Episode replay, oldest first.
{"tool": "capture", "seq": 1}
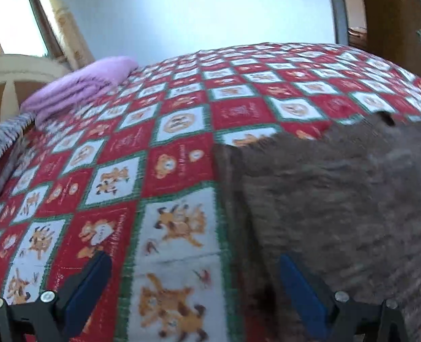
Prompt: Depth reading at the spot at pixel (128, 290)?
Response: Approx. 0.134 meters

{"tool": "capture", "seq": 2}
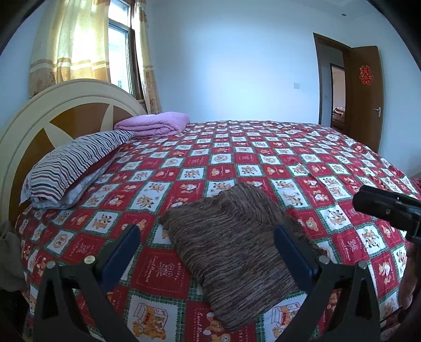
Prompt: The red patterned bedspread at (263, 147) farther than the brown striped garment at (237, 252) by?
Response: Approx. 0.495 meters

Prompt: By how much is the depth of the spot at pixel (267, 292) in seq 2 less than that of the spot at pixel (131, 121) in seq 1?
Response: 0.223 meters

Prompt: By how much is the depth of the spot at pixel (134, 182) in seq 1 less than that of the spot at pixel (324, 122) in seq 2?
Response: 3.019 meters

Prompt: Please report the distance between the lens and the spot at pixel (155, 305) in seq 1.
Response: Approx. 0.123 meters

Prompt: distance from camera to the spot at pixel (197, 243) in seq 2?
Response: Approx. 0.239 meters

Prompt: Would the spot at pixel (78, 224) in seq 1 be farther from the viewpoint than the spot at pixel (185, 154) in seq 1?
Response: Nope

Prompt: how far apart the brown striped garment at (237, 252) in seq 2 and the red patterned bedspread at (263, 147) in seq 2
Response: Approx. 0.604 meters

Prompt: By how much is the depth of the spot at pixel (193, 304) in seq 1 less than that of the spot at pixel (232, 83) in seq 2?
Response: 1.793 meters

